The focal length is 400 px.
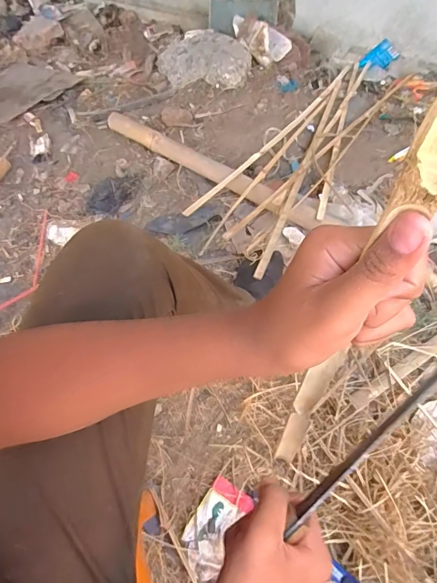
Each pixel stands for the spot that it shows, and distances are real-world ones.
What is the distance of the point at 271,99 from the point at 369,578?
113.0cm

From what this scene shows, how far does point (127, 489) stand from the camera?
35.7 cm

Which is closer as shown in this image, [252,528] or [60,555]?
[252,528]

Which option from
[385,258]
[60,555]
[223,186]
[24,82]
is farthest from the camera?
[24,82]

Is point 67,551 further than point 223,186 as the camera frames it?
No

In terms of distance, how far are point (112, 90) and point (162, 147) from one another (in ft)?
1.185

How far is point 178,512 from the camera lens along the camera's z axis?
0.647 meters

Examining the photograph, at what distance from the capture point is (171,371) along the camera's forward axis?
27.3 cm

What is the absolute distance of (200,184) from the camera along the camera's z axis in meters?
0.995

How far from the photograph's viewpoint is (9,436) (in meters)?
0.281

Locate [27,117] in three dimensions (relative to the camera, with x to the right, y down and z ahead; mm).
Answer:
(-543, -494, 1143)

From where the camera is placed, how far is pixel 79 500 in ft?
1.090

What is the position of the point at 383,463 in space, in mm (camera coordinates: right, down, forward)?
(269, 280, 656)

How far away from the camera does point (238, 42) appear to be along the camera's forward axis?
1187 millimetres

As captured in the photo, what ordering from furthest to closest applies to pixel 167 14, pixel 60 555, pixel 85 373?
pixel 167 14
pixel 60 555
pixel 85 373

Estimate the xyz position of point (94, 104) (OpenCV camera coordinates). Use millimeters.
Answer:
(-371, -559, 1199)

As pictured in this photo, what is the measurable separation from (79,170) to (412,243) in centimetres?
102.5

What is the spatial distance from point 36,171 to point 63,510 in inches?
37.46

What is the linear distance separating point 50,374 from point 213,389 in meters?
0.498

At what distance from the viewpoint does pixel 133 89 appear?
122.7 cm

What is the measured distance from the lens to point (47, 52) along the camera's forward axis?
54.55 inches

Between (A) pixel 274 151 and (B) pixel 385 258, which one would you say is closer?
(B) pixel 385 258

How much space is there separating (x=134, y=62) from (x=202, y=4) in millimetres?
311
